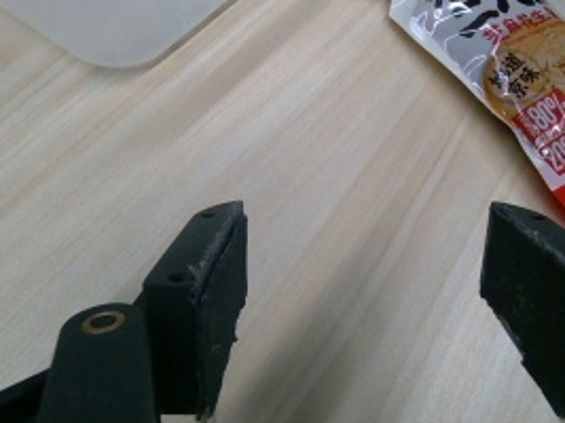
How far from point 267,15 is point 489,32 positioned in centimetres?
9.5

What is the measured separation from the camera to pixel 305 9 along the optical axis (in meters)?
0.21

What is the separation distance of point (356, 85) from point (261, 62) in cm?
4.0

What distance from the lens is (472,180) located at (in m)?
0.17

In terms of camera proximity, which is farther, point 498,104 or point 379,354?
point 498,104

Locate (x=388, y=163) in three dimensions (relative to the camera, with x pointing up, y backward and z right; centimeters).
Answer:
(1.8, -17.3, 4.1)

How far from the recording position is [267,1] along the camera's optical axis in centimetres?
20.6

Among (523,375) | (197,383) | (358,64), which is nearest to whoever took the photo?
(197,383)

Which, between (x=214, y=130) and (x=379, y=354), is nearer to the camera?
(x=379, y=354)

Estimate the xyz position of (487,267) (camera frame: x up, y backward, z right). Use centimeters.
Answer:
(-1.3, -9.9, 4.6)

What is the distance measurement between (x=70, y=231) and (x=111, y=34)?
7.8cm

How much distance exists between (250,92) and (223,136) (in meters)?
0.02

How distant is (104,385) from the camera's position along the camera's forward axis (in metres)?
0.06

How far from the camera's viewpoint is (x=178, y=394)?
0.238 feet

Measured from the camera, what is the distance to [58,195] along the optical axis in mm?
158

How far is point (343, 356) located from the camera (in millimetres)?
141

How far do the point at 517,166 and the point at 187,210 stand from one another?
13.0 centimetres

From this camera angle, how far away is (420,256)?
15.7 centimetres

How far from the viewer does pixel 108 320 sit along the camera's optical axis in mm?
71

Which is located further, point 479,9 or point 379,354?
point 479,9

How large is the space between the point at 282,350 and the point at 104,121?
0.337ft

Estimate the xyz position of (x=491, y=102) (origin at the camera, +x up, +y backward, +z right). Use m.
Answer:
(0.044, -0.179, 0.085)

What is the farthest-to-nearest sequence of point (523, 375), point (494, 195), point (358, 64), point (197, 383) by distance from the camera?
1. point (358, 64)
2. point (494, 195)
3. point (523, 375)
4. point (197, 383)
